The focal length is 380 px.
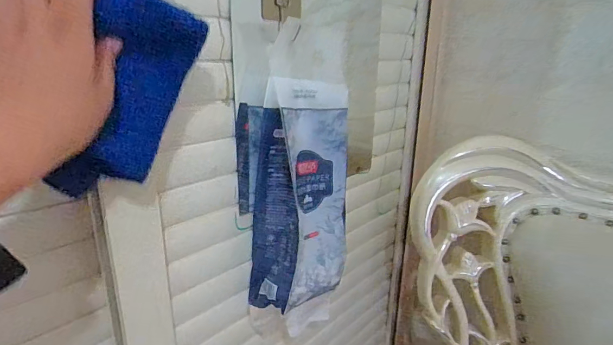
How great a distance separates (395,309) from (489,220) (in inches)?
14.03

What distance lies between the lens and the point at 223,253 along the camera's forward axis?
46.8cm

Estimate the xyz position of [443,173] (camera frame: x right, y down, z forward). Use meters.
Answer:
(0.221, 0.002, 0.622)

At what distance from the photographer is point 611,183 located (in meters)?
0.573

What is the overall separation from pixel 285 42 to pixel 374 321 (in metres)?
0.650

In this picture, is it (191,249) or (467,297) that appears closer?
(191,249)

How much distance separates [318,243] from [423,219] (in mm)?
205

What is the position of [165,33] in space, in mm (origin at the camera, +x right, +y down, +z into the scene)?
(-116, -113, 315)

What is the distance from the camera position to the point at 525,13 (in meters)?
0.675

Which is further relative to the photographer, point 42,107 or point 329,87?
point 329,87

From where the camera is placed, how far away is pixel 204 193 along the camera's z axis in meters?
0.430

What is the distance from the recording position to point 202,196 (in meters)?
0.428

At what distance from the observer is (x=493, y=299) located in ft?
2.079

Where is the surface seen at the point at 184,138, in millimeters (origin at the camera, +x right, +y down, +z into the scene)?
(-129, -36, 400)

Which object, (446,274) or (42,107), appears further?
(446,274)

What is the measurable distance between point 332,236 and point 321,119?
0.532ft

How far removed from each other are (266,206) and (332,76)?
0.607ft

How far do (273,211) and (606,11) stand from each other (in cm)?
60.1

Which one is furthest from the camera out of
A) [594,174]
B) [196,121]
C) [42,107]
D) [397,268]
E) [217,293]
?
[397,268]

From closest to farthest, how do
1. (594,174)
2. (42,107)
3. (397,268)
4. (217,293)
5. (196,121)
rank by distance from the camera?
(42,107), (196,121), (217,293), (594,174), (397,268)

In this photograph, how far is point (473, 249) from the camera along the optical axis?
643 millimetres

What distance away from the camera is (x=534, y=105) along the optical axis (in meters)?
0.684

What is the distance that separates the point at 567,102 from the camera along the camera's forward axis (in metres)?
0.649
